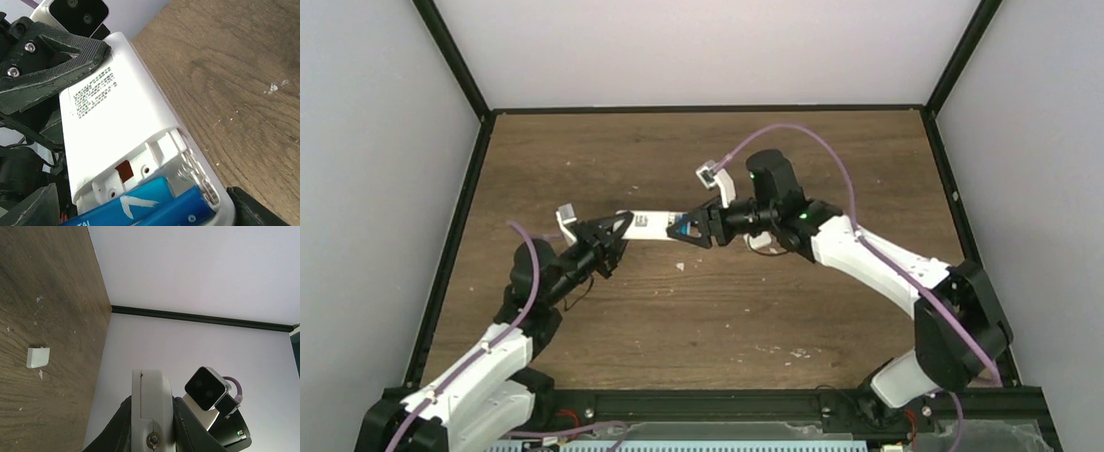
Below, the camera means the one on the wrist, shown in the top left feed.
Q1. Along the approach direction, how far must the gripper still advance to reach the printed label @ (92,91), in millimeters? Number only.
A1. 52

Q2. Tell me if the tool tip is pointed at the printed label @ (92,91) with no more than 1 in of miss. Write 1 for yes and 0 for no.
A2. 0

